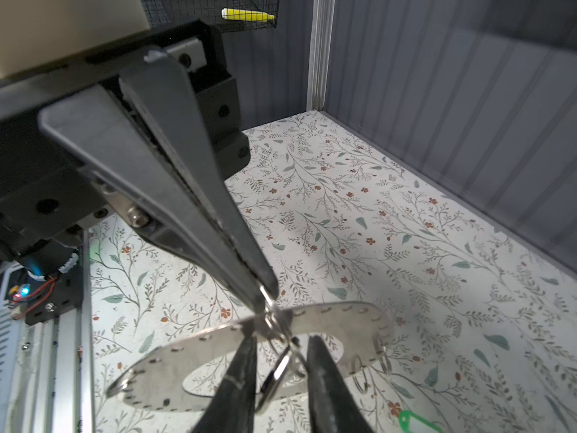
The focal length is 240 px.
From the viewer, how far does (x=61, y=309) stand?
36.7 centimetres

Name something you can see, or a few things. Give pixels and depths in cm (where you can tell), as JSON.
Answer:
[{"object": "keyring", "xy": [343, 315]}, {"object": "counter", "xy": [361, 224], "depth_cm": 49.8}, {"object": "green tag", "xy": [417, 418], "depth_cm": 29.5}]

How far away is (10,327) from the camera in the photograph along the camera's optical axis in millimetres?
354

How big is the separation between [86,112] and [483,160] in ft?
2.120

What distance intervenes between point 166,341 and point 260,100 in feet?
2.229

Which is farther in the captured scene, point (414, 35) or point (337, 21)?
point (337, 21)

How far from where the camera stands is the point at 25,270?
41.6cm

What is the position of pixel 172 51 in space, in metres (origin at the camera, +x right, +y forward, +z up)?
(-0.047, 0.096, 0.063)

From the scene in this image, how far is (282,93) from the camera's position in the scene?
2.643ft

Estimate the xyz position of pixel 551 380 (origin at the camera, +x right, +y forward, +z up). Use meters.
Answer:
(0.338, 0.325, -0.197)

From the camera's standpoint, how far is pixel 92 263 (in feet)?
1.408

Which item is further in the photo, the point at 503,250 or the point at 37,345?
the point at 503,250

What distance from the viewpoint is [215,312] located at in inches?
14.78

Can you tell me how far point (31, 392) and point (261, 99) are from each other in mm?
772

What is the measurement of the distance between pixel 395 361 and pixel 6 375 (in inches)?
20.31

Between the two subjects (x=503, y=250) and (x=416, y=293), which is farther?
(x=503, y=250)

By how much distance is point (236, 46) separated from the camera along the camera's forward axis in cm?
64.9

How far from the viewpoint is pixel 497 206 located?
1.711 feet
